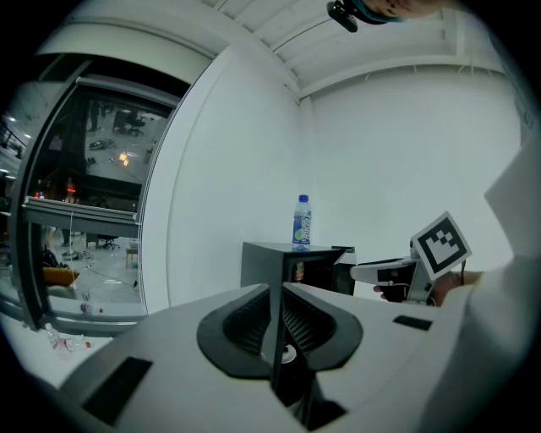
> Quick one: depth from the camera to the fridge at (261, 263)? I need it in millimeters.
446
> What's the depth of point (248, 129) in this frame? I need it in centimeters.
71.0
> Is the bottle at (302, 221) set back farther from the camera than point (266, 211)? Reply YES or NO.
NO
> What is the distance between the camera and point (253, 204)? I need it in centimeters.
72.3
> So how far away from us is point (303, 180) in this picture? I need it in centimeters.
110.6
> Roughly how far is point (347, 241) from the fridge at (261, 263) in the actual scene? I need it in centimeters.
71.8
